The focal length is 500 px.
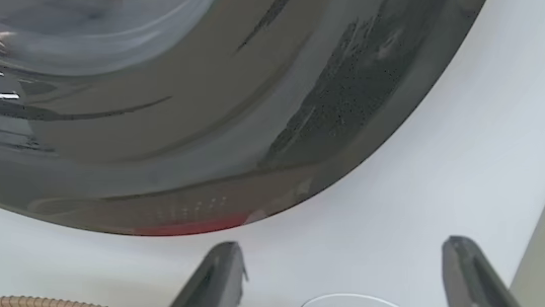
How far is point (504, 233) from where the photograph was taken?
0.952ft

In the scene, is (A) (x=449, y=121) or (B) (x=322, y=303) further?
(B) (x=322, y=303)

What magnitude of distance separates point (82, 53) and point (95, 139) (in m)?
0.046

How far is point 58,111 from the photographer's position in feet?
0.959

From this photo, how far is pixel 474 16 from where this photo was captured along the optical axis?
168 mm

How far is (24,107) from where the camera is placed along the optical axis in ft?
0.991

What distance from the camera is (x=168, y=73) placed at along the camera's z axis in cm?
24.1

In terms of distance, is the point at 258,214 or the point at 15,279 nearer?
the point at 258,214

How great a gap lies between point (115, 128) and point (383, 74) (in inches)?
6.01

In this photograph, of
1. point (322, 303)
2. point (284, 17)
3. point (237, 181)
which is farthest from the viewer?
point (322, 303)

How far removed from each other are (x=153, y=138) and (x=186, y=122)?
2.7 centimetres

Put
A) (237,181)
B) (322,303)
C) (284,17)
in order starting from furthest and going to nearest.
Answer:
(322,303) > (237,181) > (284,17)

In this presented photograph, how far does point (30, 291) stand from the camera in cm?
53.4

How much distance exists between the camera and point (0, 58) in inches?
11.85

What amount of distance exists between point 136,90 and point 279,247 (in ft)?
0.526

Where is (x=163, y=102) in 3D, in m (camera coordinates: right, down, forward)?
(-0.052, -0.024, 0.251)

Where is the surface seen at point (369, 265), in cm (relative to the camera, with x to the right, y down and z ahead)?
(7.0, 8.1, 35.0)

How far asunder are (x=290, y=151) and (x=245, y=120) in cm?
2.5

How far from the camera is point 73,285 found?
497 millimetres

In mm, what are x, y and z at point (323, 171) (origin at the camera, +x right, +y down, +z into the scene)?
(25, 9, 236)

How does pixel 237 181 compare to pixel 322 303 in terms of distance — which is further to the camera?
pixel 322 303

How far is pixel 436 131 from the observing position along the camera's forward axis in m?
0.251

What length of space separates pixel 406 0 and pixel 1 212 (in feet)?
1.272
